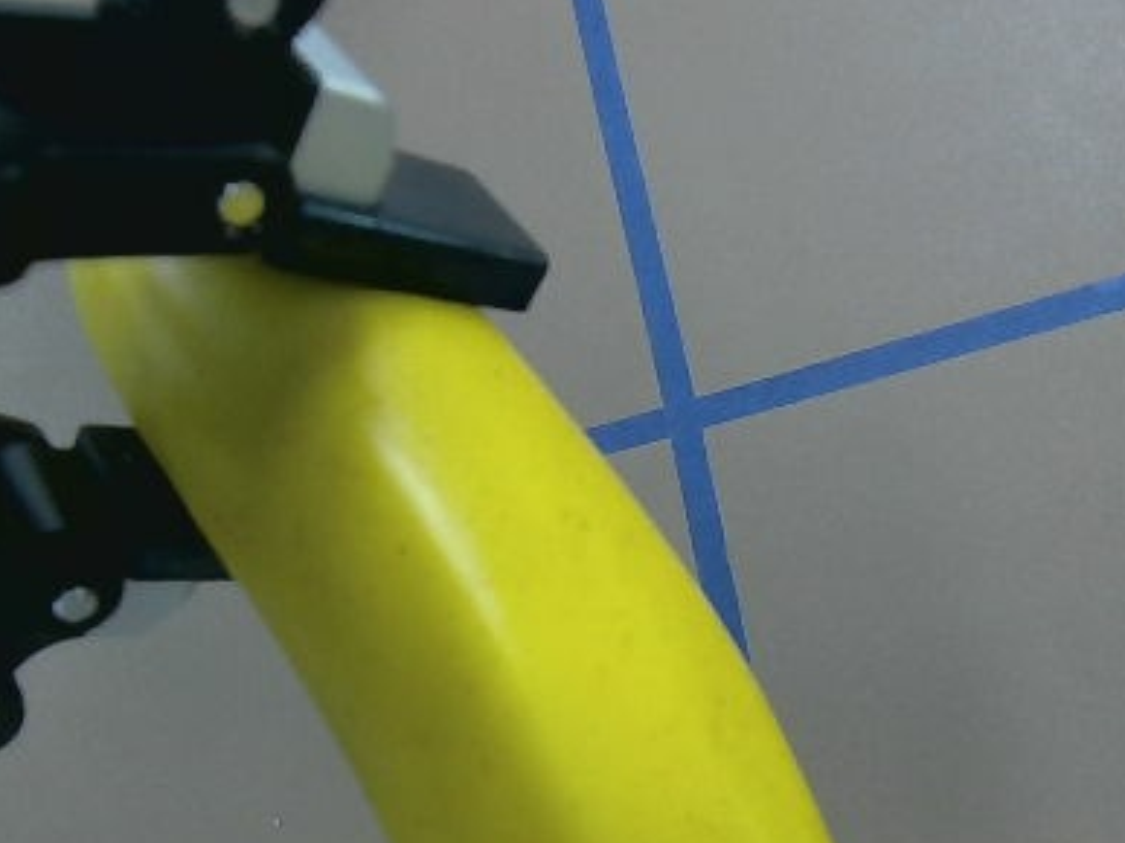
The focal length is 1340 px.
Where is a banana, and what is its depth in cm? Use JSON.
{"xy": [565, 742], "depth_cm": 12.8}
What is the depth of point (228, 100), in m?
0.132
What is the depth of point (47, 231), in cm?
12.8
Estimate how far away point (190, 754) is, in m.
0.442
